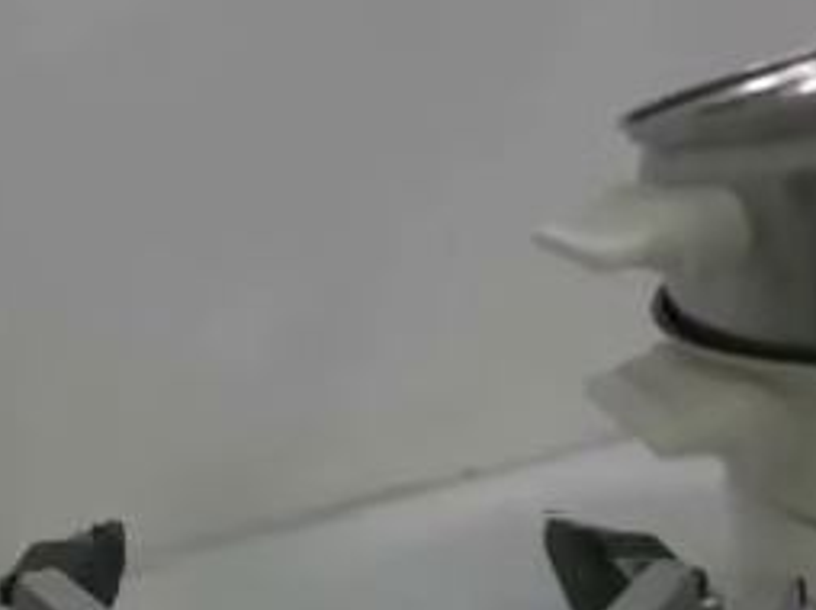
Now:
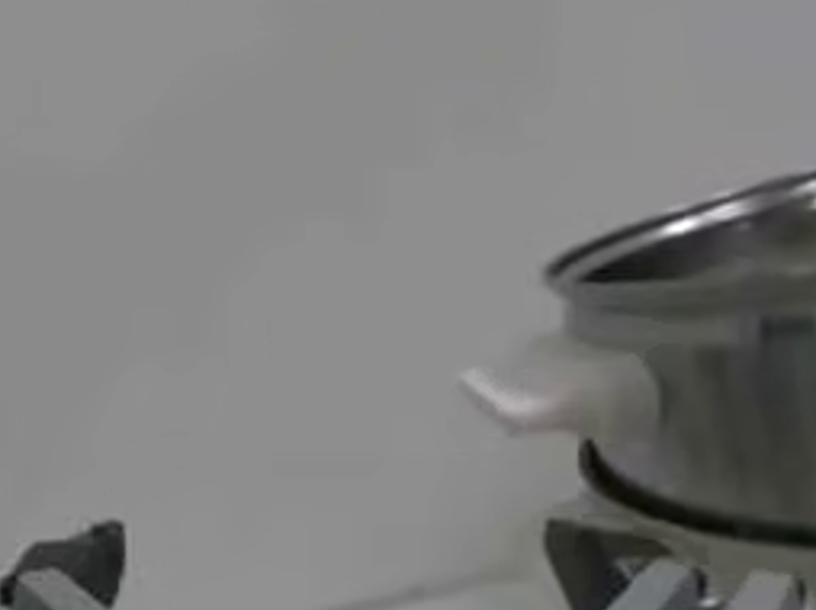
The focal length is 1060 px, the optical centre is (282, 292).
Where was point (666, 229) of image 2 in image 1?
[735, 89]
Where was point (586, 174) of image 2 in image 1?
[643, 53]
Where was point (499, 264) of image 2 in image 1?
[553, 147]
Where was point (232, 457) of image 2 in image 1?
[286, 344]
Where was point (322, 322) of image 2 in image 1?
[375, 208]
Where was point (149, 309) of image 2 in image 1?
[201, 197]
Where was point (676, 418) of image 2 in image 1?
[760, 251]
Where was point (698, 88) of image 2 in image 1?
out of view
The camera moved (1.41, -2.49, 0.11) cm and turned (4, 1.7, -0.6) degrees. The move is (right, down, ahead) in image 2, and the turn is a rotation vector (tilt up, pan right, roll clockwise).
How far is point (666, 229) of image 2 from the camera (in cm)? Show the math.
Match in image 1: (735, 89)
Lens distortion: small
Without the rotation = (735, 89) rotated by (-4, -1.7, 0.6) degrees = (695, 171)
Disparity in y = 171 - 229 = -58 px
Pixels from centre = 171 - 292 = -121 px
Depth = (focal length × move down - pixels from centre × move ahead) / disparity = (1060 × (-2.49) - (-121) × 0.11) / (-58) = (-2639.4 - (-13.31)) / (-58) = -2626.09 / (-58) = 45.3 cm
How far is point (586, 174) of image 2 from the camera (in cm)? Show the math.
Match in image 1: (643, 53)
Lens distortion: small
Without the rotation = (643, 53) rotated by (-4, -1.7, 0.6) degrees = (606, 135)
Disparity in y = 135 - 174 = -39 px
Pixels from centre = 135 - 292 = -157 px
Depth = (focal length × move down - pixels from centre × move ahead) / disparity = (1060 × (-2.49) - (-157) × 0.11) / (-39) = (-2639.4 - (-17.27)) / (-39) = -2622.13 / (-39) = 67.2 cm
